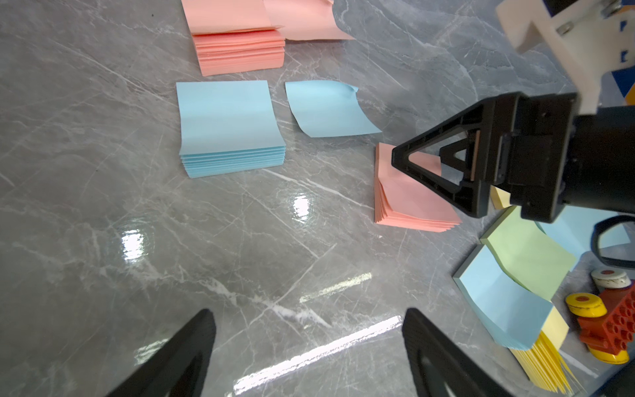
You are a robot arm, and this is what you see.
Let me know the depth of the spot at pixel (65,231). In centimetres, please. Roughly is fine.
Answer: 15 centimetres.
Give me the difference in range between the spot at pixel (445,76) and the spot at pixel (315,75), the first being farther. In centimetres, please. Roughly is fine.
Answer: 5 centimetres.
how far is the spot at pixel (445,76) from the spot at pixel (65,231) in real life
In centimetres, please. Roughly is fine.
Answer: 40 centimetres.
Next: the spot at pixel (175,177) or the spot at pixel (536,295), which is closer to the camera?
Answer: The spot at pixel (175,177).
Depth reading at the spot at pixel (338,162) (centimetres)? Roughly is fine.
Answer: 22 centimetres.
How far does the camera sit from the spot at pixel (407,122) (centimetres)? Roughly is fine.
Answer: 25 centimetres.
